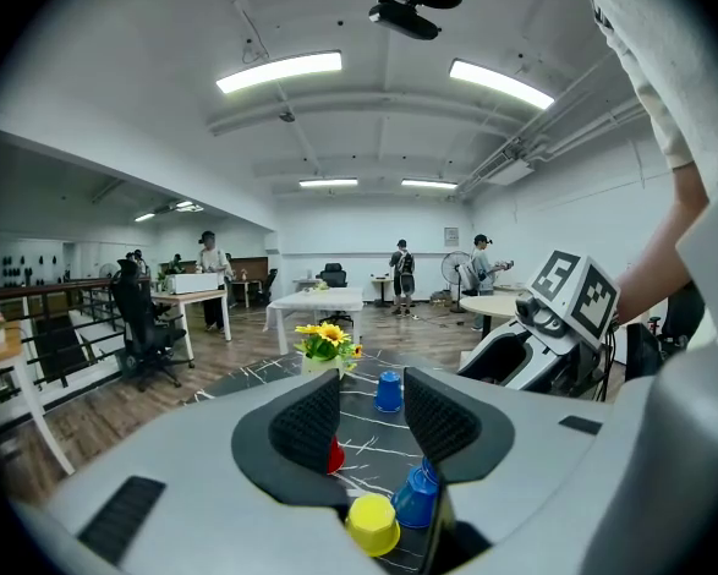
What is the distance between the camera and the point at column 266, row 208? No need to be exact.
About 4.4 meters.
depth from camera for the point at column 241, row 328
No need to be exact.
About 3.1 meters.
Please tell me the depth of the point at column 355, row 327 as seen from the camera. No need to be exact.
About 1.7 meters.
